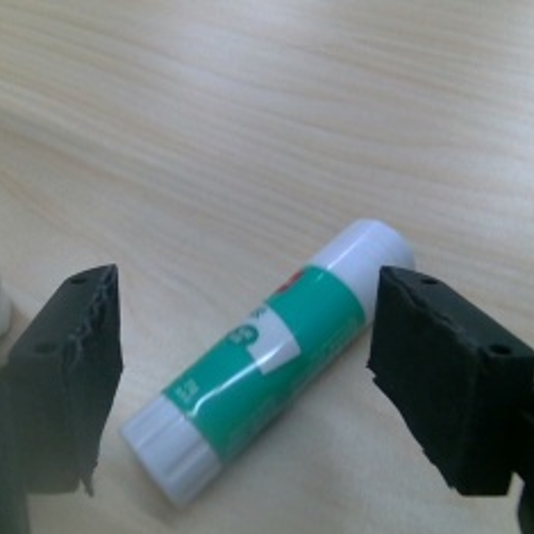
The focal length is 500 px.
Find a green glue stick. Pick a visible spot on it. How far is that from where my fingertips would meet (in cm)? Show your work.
Where the fingertips would meet: pixel (242, 301), depth: about 11.2 cm
Green glue stick: pixel (196, 426), depth: about 12.0 cm
Ahead = object depth - fingertip depth = 12.0 - 11.2 = 0.8 cm
Right of the fingertips: about -1.1 cm
Down from the fingertips: about 3.1 cm
Total distance = sqrt(ahead^2 + right^2 + down^2) = sqrt(0.8^2 + (-1.1)^2 + 3.1^2) = 3.4 cm
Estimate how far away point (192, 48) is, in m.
0.246
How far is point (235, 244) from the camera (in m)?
0.179
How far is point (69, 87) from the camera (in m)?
0.233
